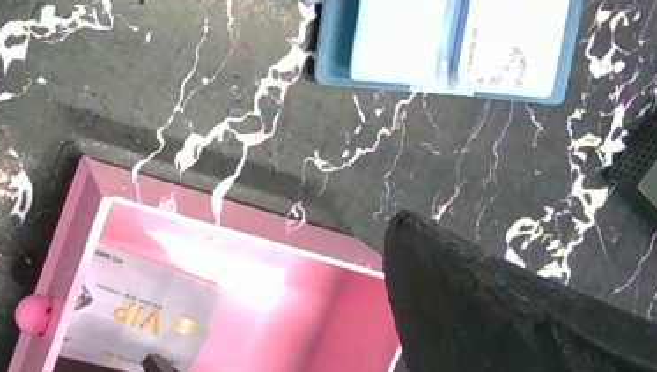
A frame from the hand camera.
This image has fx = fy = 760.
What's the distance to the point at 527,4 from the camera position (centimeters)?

The camera is 43.6 centimetres from the point at 527,4.

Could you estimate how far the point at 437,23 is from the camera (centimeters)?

Depth: 42.2 centimetres.

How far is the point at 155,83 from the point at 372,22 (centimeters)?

11.4 centimetres

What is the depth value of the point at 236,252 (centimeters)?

About 41.4 centimetres.

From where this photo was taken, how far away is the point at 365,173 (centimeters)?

Maybe 43.9 centimetres.

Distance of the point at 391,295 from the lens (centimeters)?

Somewhere near 15.2 centimetres.

